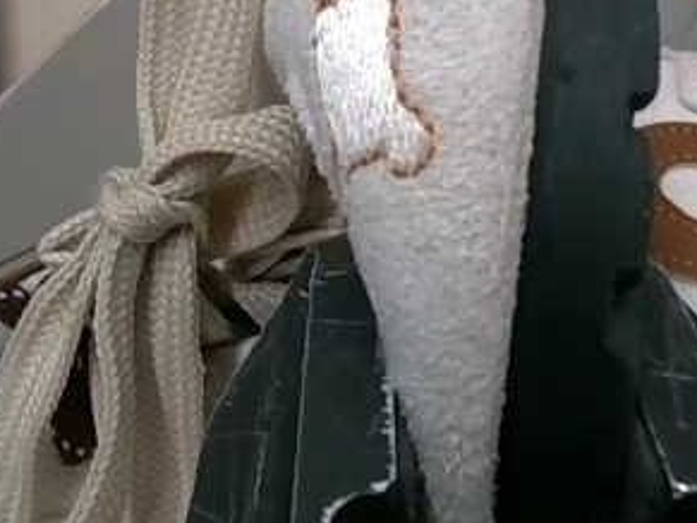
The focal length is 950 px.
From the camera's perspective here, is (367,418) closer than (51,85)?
Yes

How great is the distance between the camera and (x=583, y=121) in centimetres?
6.7

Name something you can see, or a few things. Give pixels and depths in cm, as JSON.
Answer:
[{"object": "cream sneaker", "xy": [427, 8], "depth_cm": 6.9}]

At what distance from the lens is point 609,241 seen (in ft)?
0.22

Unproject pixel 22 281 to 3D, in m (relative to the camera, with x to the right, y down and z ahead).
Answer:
(-0.043, 0.003, 0.127)

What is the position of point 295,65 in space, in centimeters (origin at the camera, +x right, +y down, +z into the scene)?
(-0.4, -1.7, 8.0)

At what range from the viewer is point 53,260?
0.356 feet

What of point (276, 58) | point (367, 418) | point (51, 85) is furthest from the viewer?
point (51, 85)

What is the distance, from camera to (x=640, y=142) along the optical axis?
67 mm

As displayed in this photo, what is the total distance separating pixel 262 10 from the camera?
0.334 feet

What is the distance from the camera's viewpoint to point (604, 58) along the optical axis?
68 mm

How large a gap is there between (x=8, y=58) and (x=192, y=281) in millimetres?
189

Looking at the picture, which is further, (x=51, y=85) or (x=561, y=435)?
(x=51, y=85)

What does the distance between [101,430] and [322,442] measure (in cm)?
4.4

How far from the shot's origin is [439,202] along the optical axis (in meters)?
0.07

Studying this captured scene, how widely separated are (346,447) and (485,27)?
31 millimetres

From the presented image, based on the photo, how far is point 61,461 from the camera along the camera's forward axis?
10.7cm

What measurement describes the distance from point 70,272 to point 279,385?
0.04 meters
